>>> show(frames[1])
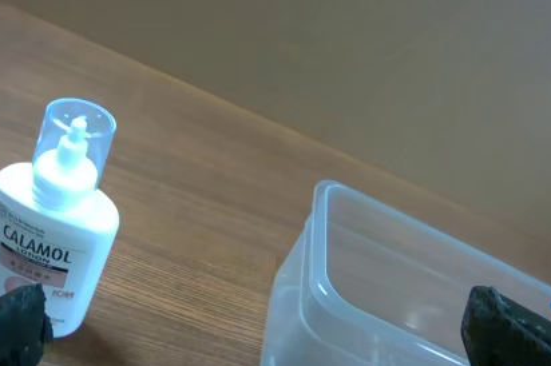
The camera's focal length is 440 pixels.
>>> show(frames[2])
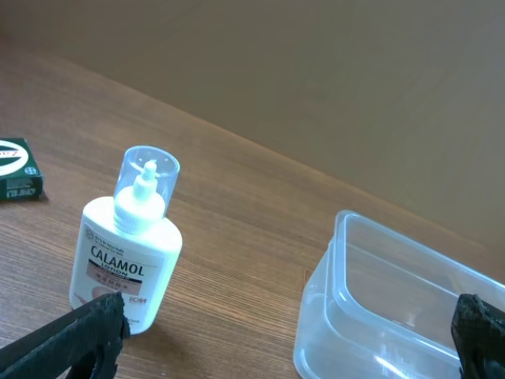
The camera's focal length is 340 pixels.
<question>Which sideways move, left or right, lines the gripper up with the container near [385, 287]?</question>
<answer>Right</answer>
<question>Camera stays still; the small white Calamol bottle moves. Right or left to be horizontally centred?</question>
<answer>Right</answer>
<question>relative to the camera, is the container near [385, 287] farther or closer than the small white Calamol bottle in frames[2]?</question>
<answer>Farther</answer>
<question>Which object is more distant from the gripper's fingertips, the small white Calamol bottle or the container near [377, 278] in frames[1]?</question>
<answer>The container</answer>
